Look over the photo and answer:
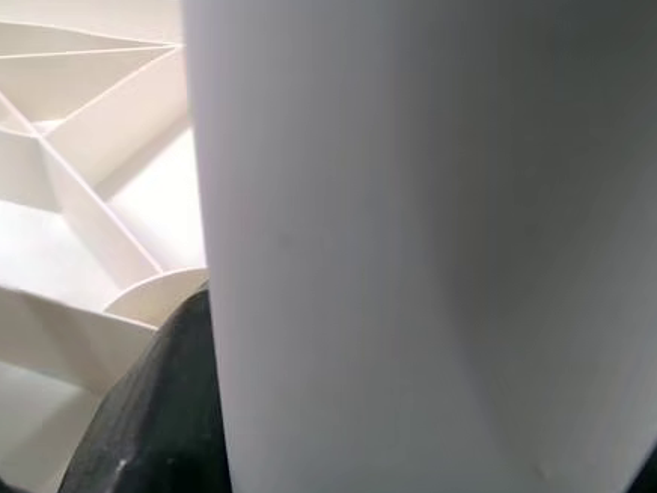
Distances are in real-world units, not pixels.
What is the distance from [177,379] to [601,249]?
4.2 cm

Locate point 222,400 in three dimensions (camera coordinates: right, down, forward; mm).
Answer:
(-10, 15, 59)

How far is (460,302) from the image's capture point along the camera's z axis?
5.5 centimetres

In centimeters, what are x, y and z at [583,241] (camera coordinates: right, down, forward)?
(2.2, 0.0, 5.2)

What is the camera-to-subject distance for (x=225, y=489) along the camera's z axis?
5.9cm

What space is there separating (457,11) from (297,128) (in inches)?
0.62

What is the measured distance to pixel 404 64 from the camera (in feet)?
0.153

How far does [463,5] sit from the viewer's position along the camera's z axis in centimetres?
4.4

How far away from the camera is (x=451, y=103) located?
0.047 m

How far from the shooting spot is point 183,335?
0.221 feet

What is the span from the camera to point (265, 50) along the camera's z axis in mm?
49

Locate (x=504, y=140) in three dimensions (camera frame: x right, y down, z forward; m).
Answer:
(0.014, -0.008, 0.048)

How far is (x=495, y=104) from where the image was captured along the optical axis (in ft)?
0.155

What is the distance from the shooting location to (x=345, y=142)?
50 millimetres

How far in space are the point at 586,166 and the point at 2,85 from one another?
0.269m

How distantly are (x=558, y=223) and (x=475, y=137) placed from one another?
0.011 m

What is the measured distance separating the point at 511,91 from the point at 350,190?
0.015 meters
